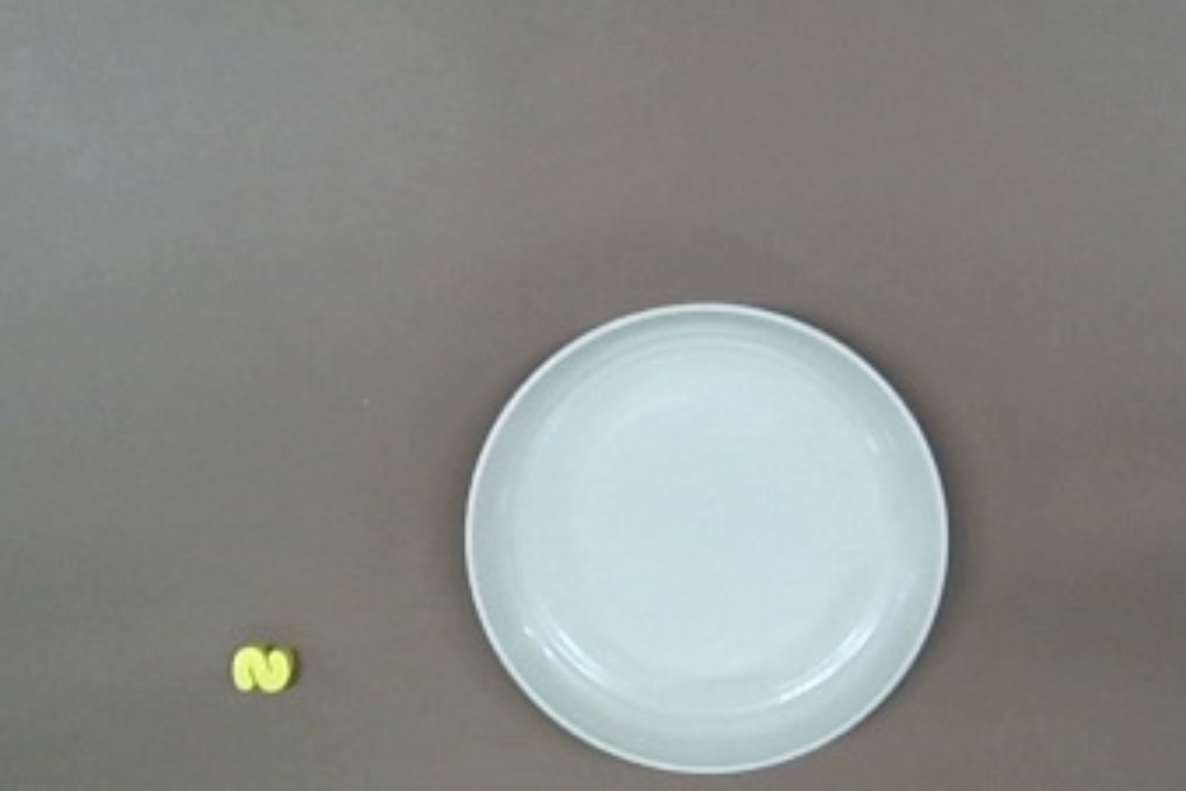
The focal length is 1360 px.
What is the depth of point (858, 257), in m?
0.563
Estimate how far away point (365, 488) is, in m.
0.581
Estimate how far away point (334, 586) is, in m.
0.587
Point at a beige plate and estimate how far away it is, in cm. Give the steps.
Position in the image: (708, 533)
Opposite edges: (467, 540), (949, 540)
Size in pixels = 949 - 467 = 482 px
Physical size ≈ 20.0 cm
Depth = focal length · physical size / size in pixels = 1360 · 20.0 / 482 = 56.4 cm
